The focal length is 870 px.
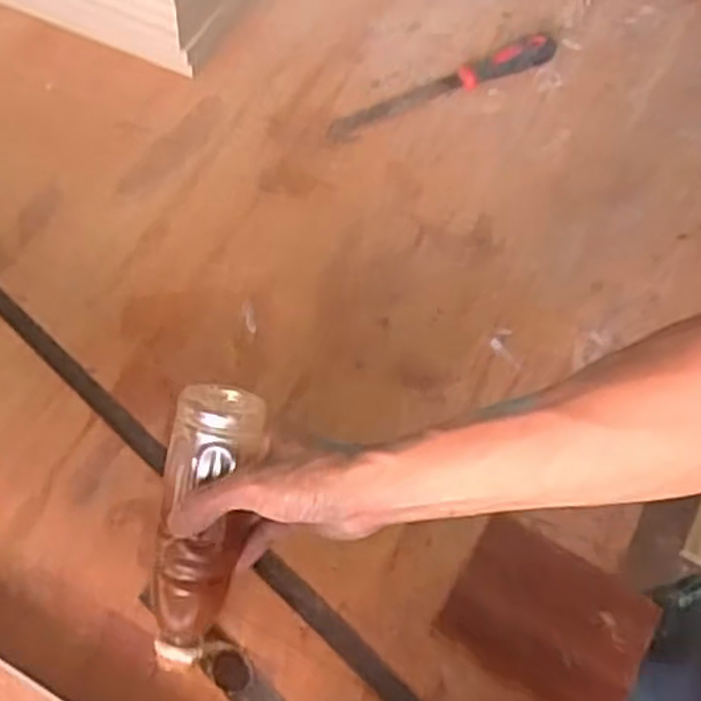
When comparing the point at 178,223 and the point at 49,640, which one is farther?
the point at 178,223

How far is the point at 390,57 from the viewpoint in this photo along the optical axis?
0.920 m

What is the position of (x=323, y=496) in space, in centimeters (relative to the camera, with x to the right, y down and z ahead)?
(-1.7, 8.8, 53.0)

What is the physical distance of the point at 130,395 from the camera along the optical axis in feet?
2.387

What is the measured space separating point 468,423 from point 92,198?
48.9 centimetres

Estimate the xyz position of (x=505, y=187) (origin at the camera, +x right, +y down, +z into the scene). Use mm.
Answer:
(148, -157, 853)

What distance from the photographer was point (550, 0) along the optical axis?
978 mm

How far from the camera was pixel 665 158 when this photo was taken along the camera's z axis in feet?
2.903

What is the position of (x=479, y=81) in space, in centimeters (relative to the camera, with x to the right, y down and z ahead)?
(13.1, -27.8, 91.1)

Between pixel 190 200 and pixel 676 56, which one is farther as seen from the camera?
pixel 676 56

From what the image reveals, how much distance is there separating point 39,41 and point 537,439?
733 mm

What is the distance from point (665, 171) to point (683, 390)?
50.6 centimetres

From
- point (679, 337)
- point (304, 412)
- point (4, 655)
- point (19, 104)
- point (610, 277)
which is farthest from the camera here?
point (19, 104)

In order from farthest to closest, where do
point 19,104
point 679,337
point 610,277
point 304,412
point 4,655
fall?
point 19,104, point 610,277, point 304,412, point 4,655, point 679,337

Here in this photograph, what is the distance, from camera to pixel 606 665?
0.644m

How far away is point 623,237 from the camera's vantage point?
0.832 meters

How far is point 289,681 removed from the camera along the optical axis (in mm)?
623

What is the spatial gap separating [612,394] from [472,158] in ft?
1.560

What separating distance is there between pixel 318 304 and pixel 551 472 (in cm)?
34.3

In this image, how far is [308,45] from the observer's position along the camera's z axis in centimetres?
94.6

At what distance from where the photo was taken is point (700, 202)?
0.855 metres

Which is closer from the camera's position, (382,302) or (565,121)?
(382,302)

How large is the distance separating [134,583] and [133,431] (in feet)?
0.415
